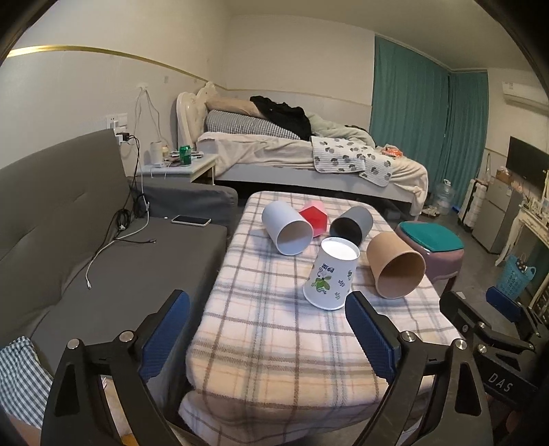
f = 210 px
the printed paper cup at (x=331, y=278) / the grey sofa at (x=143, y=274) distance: 56.6 centimeters
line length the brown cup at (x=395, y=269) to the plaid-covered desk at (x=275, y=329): 24.7 centimeters
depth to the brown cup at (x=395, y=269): 33.1 centimeters
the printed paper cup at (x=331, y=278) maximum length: 10.2 centimeters
